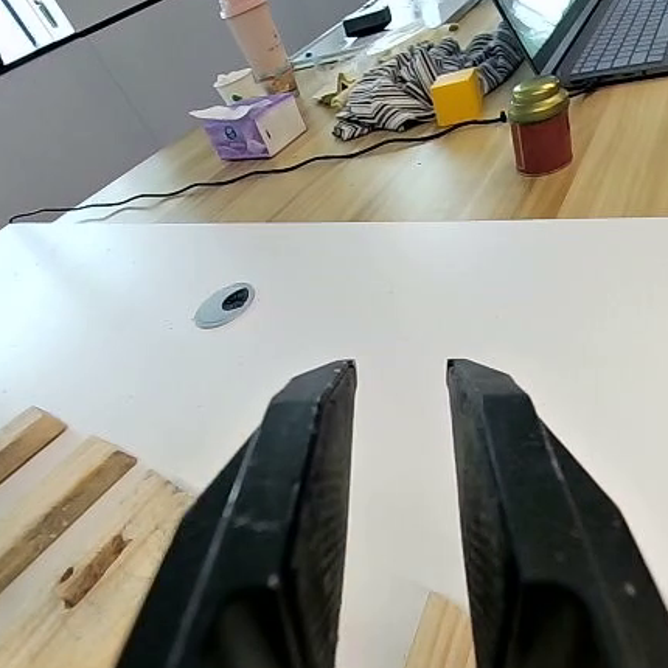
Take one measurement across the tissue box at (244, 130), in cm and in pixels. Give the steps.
True size ≈ 15.6 cm
Edges: (209, 138), (302, 119)
Size in the image = √((302 - 209)² + (138 - 119)²) = 95 px
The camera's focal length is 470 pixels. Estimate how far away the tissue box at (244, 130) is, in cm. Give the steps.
Depth = focal length × true size / size in the image = 470 × 15.6 / 95 = 77.2 cm
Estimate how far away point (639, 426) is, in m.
0.230
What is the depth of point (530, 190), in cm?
43.7
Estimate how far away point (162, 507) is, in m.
0.258
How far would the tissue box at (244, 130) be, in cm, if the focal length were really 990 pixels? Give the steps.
Depth = focal length × true size / size in the image = 990 × 15.6 / 95 = 162.6 cm
